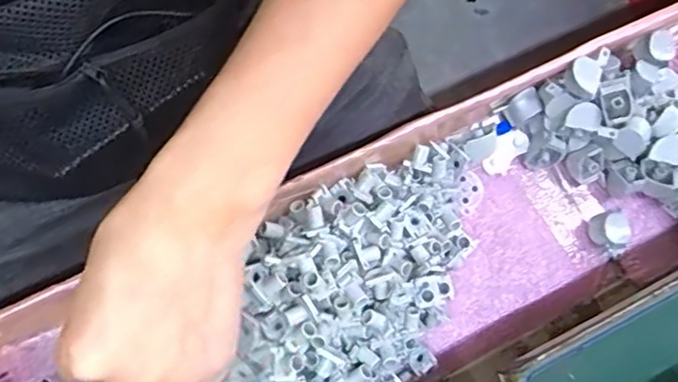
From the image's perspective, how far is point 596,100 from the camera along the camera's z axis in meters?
0.418

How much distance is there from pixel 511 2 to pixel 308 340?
3.446 ft

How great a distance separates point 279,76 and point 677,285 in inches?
9.72

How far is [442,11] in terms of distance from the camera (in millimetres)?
1170

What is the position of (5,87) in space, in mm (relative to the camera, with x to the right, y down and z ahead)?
(-198, -62, 359)

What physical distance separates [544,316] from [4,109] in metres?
0.378

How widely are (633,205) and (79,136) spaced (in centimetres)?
38.8

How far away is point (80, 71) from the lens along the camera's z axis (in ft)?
1.197

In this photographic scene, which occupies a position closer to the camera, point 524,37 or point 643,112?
point 643,112

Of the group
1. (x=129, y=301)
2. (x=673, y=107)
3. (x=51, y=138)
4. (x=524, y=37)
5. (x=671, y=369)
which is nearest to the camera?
(x=129, y=301)

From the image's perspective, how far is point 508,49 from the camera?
119.2 centimetres

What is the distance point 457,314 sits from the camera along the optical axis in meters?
0.422

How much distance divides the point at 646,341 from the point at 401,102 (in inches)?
10.19

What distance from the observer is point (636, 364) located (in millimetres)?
331

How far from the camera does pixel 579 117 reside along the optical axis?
420 mm

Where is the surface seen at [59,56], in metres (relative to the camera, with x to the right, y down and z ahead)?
(-0.166, -0.080, 0.360)

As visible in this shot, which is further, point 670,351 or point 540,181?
point 540,181

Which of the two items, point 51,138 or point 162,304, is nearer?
point 162,304

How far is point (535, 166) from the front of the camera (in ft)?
1.443

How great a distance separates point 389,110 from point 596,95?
16.0 centimetres

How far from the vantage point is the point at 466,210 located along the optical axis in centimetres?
43.0

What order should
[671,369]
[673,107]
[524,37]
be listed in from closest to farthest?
[671,369] < [673,107] < [524,37]

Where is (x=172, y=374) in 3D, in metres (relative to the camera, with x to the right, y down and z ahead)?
(-0.079, 0.087, 0.288)
